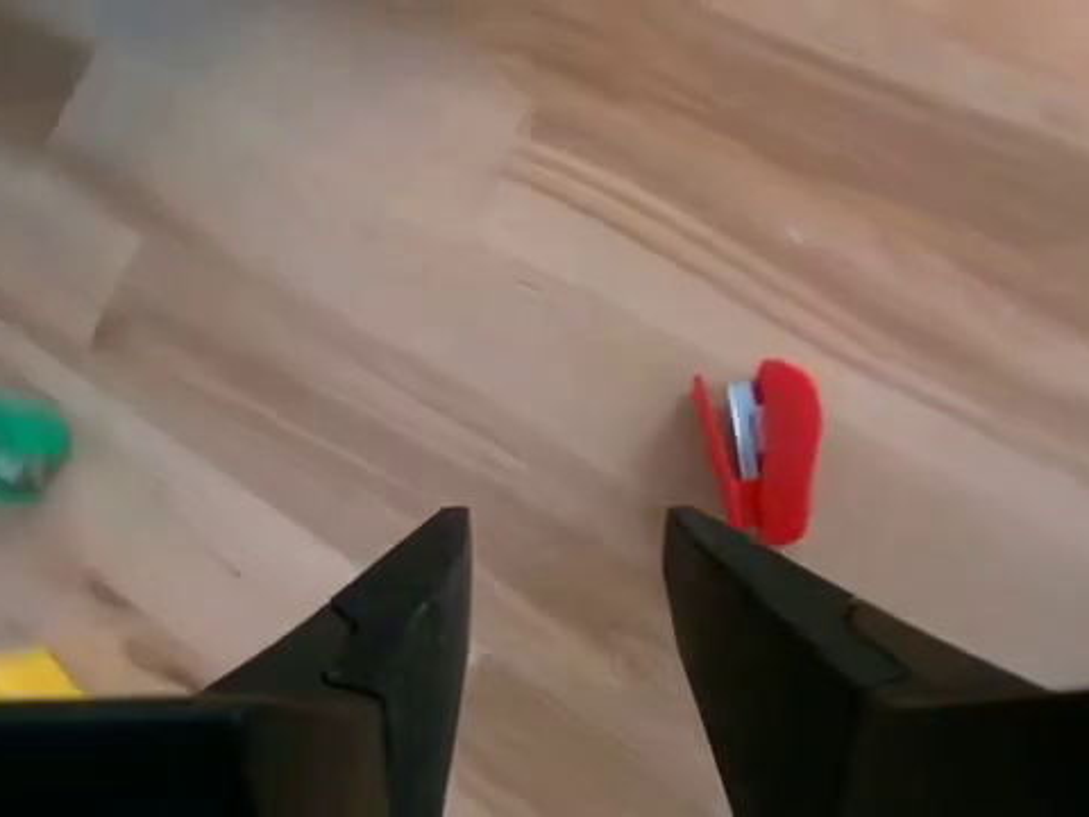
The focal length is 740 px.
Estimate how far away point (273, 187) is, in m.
0.210
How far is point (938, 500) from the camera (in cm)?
16.0
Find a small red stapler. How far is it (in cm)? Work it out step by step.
Position in the image: (763, 452)
Edges: (752, 379), (788, 543)
Size in pixels = sqrt((788 - 752)^2 + (543 - 379)^2) = 168 px
True size: about 3.5 cm
Distance from the camera = focal length * true size / size in pixels = 740 * 3.5 / 168 = 15.4 cm
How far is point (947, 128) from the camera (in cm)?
16.7
